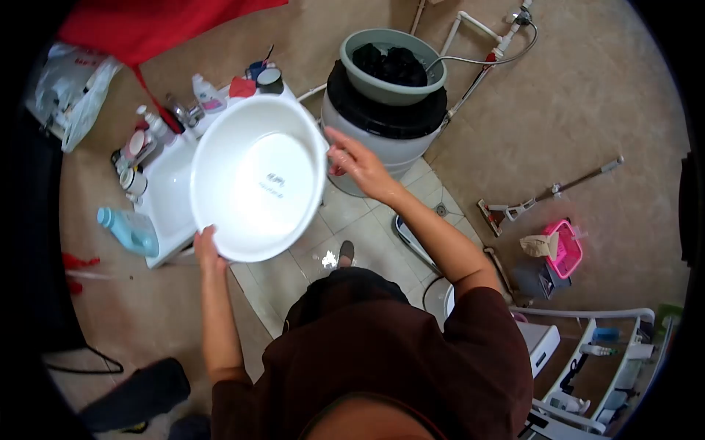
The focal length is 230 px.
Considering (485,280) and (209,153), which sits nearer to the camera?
(485,280)

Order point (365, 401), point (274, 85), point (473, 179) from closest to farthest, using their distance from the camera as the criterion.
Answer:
point (365, 401), point (274, 85), point (473, 179)

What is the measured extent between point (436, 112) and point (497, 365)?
0.874m

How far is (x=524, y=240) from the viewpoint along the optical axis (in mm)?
874

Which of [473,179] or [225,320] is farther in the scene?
[473,179]

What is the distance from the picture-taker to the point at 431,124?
794 millimetres

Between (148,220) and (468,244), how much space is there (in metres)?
0.961

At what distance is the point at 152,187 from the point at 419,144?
1.162 meters

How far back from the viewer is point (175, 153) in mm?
697

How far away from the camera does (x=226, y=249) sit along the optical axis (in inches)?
16.47

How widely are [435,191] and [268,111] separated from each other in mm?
1367

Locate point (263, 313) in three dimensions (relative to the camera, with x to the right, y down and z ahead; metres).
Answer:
(-0.541, 0.637, 1.185)

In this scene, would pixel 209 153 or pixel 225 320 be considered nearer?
pixel 225 320

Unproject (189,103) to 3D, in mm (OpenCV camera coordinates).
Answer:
(-596, -380, 593)

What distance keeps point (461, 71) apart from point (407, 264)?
1.209 m

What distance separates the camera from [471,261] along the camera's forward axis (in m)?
0.334

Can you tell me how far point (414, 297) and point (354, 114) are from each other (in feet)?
3.907

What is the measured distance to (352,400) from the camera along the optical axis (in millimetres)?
174

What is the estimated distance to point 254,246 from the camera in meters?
0.438

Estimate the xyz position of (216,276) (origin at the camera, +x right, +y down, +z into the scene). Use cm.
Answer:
(-27.0, 13.5, 37.1)

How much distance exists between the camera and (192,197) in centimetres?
44.3

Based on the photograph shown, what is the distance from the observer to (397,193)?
359 millimetres

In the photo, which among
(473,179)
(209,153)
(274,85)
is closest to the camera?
(209,153)
